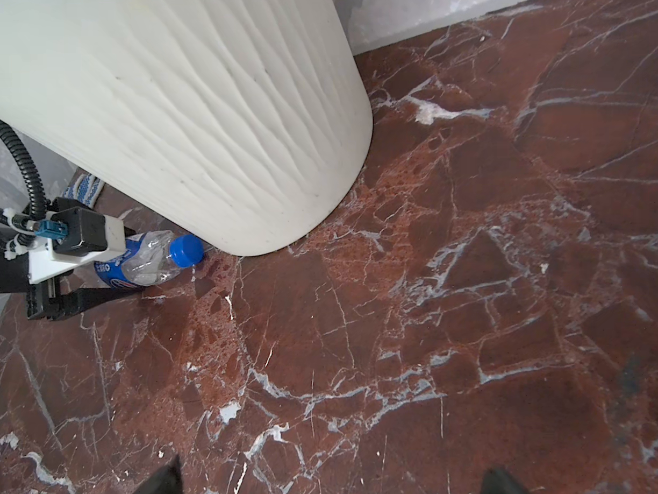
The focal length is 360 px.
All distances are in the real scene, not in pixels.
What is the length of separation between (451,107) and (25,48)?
286 mm

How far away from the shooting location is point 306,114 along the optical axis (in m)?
0.265

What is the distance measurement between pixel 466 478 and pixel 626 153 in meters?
0.212

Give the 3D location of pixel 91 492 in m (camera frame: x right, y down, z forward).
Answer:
(-0.221, 0.214, 0.320)

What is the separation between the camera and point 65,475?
34.6 centimetres

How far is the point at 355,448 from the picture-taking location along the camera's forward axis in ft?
0.754

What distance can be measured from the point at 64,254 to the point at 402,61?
350mm

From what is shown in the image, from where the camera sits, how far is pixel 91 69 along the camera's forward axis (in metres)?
0.185

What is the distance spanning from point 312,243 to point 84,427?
300mm

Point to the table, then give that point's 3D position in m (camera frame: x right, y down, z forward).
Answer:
[549,286], at (0.134, 0.023, 0.221)

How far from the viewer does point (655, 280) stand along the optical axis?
198mm

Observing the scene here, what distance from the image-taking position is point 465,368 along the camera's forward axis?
0.727ft

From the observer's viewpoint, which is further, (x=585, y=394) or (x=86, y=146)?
(x=86, y=146)

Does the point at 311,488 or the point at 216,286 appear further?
the point at 216,286

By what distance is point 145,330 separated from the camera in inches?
15.16

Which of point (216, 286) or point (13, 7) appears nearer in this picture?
point (13, 7)

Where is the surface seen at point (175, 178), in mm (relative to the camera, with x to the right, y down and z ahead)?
(-105, -42, 251)

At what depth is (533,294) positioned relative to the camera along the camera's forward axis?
22.3cm
